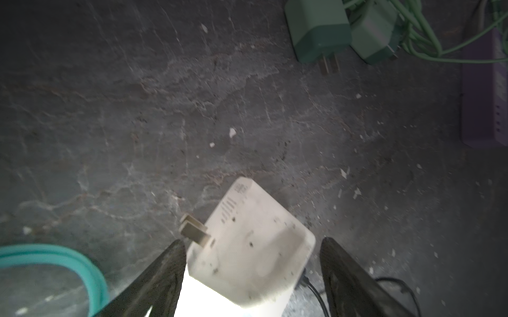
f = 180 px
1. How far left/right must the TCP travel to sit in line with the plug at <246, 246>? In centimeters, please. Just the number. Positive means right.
-0.3
